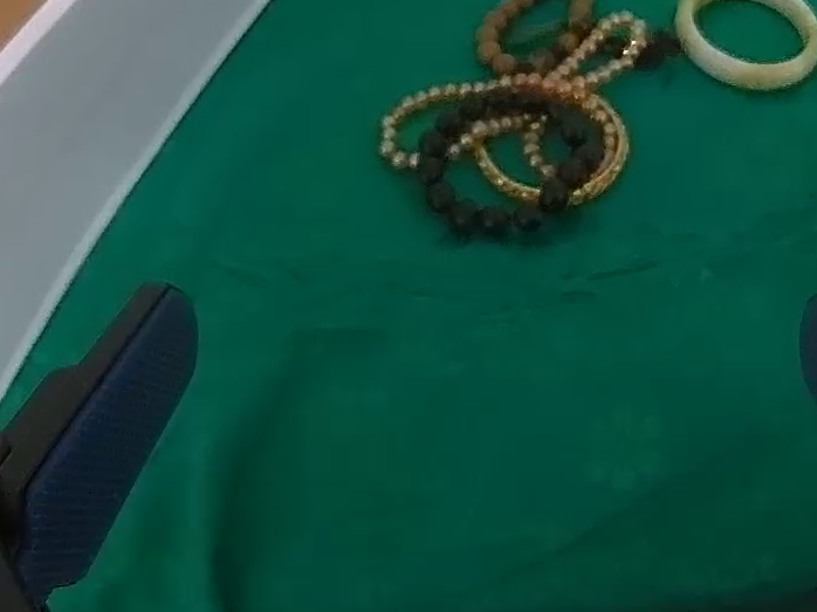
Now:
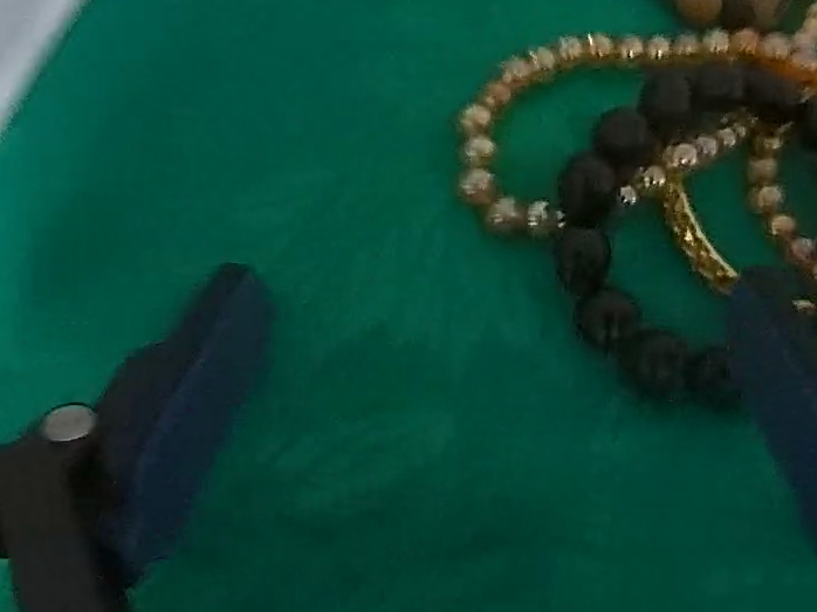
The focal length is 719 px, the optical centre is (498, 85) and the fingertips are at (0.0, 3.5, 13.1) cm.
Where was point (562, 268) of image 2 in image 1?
[422, 179]
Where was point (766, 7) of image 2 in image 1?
[538, 63]
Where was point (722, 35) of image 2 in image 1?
[508, 78]
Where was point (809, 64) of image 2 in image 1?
[550, 85]
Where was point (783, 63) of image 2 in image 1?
[537, 86]
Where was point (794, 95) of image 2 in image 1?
[540, 99]
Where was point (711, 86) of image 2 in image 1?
[493, 98]
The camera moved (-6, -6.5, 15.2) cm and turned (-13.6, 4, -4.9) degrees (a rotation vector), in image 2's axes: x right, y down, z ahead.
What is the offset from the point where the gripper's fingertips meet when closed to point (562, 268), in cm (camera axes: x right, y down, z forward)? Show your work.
Match in image 1: (422, 179)
Lens distortion: small
Corrected for the turn = (422, 179) rotated by (13.6, -4, 4.9) degrees = (370, -1)
Shift in y = -1 - 268 = -269 px
Pixels from centre = -1 - 85 = -86 px
Depth = (focal length * move down - pixels from centre * move ahead) / shift = (719 * (-6.5) - (-86) * 15.2) / (-269) = (-4673.5 - (-1307.2)) / (-269) = -3366.3 / (-269) = 12.5 cm
Right of the camera = (x - centre x) * depth / focal length = (562 - 498) * 12.5 / 719 = 1.1 cm
Down from the camera = (y - centre y) * depth / focal length = (268 - 85) * 12.5 / 719 = 3.2 cm
From the fingertips = (right, down, depth) - fingertips = (1.1, 3.2, 12.5) - (0.0, 3.5, 13.1) = (1.1, -0.3, -0.6) cm
Between the fingers? yes
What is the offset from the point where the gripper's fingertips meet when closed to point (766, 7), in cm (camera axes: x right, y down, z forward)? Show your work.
Match in image 1: (538, 63)
Lens distortion: small
Corrected for the turn = (538, 63) rotated by (13.6, -4, 4.9) degrees = (497, -111)
Shift in x = 497 - 766 = -269 px
Pixels from centre = 497 - 498 = -1 px
Depth = (focal length * move right - pixels from centre * move ahead) / shift = (719 * (-6) - (-1) * 15.2) / (-269) = (-4314 - (-15.2)) / (-269) = -4298.8 / (-269) = 16.0 cm
Right of the camera: about 6.3 cm
Down from the camera: about -1.8 cm
From the fingertips = (right, down, depth) - fingertips = (6.3, -1.8, 16.0) - (0.0, 3.5, 13.1) = (6.3, -5.3, 2.9) cm
Between the fingers? no
